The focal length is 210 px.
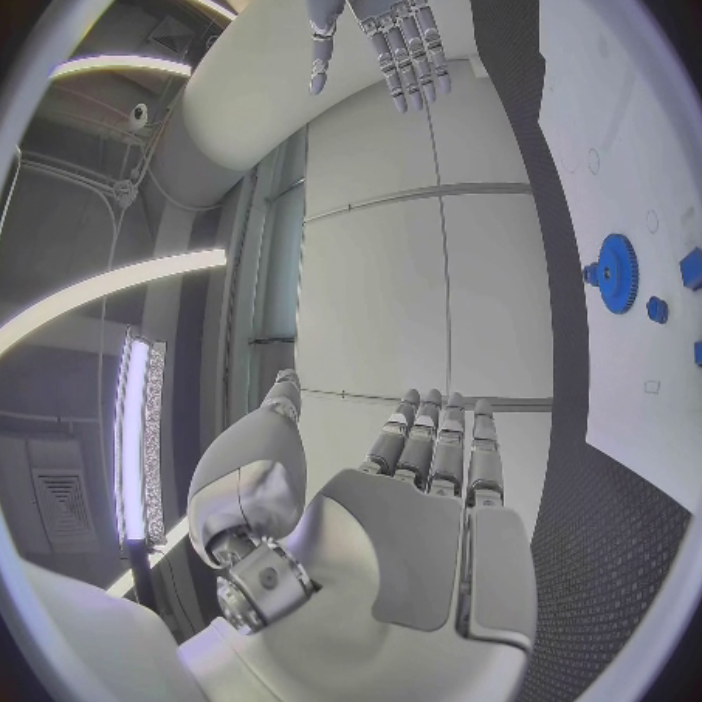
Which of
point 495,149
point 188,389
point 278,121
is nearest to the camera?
point 495,149

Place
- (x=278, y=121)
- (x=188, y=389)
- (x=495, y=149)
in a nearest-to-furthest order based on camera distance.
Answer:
(x=495, y=149) < (x=278, y=121) < (x=188, y=389)

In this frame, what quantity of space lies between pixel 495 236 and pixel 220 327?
1.71m

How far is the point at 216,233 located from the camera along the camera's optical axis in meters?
1.59

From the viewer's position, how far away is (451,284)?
35.05 inches

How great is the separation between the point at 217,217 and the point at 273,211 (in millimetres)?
542

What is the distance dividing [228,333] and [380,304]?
1.20 metres

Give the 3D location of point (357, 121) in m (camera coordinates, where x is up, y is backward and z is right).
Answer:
(1.240, -1.108, 0.039)

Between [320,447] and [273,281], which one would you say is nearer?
[320,447]

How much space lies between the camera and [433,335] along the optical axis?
2.997 feet

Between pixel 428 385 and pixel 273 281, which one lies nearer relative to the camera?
pixel 428 385

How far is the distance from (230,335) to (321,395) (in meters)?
0.95

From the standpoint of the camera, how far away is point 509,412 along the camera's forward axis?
30.17 inches

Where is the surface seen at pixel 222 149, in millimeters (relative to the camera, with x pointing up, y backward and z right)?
(1099, -1033, -878)

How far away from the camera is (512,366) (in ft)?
2.52

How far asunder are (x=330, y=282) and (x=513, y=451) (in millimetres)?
1147

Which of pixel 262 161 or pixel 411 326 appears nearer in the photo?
pixel 411 326

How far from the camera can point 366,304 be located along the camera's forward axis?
1048 millimetres

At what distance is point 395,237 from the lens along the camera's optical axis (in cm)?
99.6

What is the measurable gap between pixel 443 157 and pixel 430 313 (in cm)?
70.9

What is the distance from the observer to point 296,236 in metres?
1.62

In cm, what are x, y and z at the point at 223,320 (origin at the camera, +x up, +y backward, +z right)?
(18.0, -135.8, -91.6)

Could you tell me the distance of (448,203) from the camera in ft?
2.94
